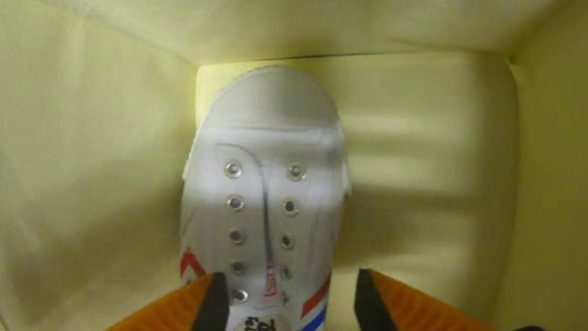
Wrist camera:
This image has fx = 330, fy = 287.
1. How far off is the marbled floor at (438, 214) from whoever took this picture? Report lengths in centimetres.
I don't see any marbled floor in this image.
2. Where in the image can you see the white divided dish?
I'd need a view that shows the white divided dish, and this one doesn't.
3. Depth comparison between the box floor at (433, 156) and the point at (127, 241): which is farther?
The box floor at (433, 156).
